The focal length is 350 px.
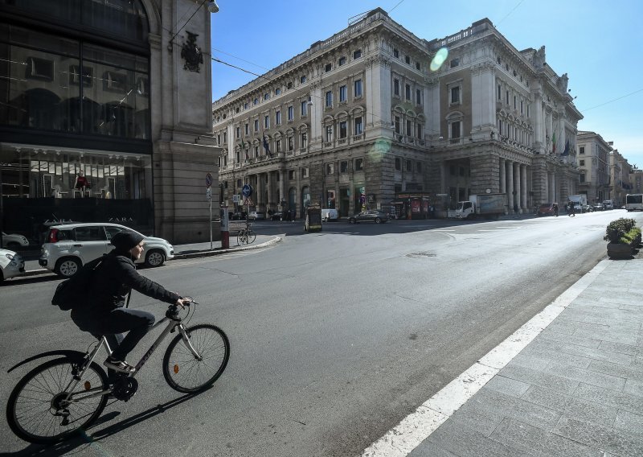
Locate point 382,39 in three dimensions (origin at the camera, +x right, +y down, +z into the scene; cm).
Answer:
(681, -2123, 3966)

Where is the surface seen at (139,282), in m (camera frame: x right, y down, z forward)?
(-1.50, 0.44, 2.91)

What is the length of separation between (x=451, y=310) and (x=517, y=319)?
0.95 meters

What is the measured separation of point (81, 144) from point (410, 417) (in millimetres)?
17627

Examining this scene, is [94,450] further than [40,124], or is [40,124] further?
[40,124]

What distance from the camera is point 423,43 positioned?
46812mm

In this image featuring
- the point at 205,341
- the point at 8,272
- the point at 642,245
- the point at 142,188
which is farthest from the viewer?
the point at 142,188

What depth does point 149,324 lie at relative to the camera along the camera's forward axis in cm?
308

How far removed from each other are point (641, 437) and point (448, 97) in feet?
164

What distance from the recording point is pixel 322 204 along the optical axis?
1879 inches

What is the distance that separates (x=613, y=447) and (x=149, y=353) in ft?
12.2

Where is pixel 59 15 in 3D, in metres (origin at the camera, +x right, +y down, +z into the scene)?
(-11.18, -9.06, 15.06)

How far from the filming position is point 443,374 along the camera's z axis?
3.68m

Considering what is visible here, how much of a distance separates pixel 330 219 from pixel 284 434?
133ft

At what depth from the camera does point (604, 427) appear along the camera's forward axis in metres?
2.71

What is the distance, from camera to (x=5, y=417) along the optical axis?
3.04m

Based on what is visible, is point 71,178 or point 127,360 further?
point 71,178

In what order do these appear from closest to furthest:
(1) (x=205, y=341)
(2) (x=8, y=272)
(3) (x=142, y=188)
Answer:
(1) (x=205, y=341)
(2) (x=8, y=272)
(3) (x=142, y=188)

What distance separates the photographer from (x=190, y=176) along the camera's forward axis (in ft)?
59.5

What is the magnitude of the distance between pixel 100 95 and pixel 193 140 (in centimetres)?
441

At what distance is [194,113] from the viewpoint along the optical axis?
737 inches

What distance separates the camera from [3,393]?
3371 millimetres

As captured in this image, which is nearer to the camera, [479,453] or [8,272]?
[479,453]
